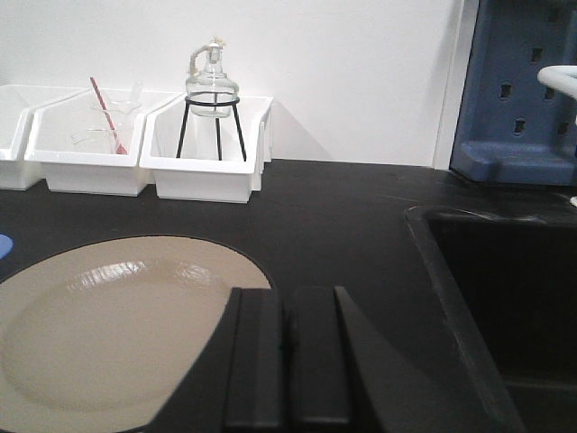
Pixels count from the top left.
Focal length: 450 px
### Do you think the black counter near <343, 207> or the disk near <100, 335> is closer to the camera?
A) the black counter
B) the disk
B

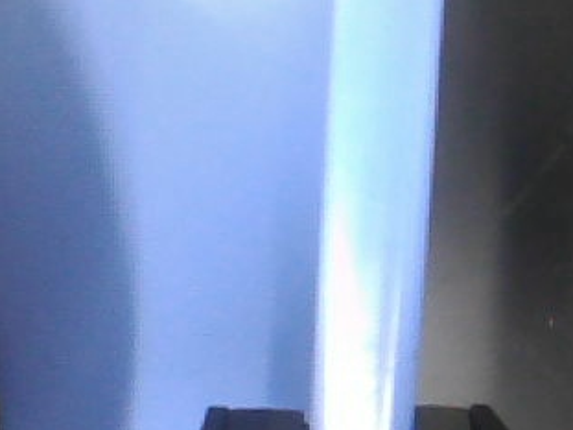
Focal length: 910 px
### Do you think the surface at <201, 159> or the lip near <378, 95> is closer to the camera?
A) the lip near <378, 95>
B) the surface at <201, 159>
A

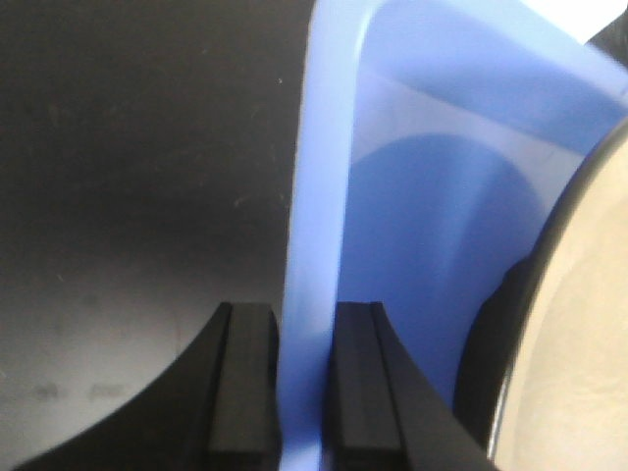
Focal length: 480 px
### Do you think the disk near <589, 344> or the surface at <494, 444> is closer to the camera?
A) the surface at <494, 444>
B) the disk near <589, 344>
A

